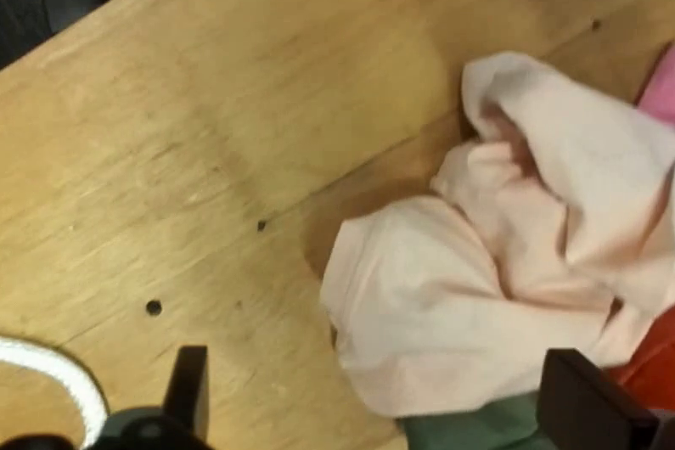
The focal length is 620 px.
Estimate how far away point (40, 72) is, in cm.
33.6
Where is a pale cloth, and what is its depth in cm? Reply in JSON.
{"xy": [525, 264], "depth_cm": 29.7}
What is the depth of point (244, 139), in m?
0.35
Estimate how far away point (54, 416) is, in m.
0.37
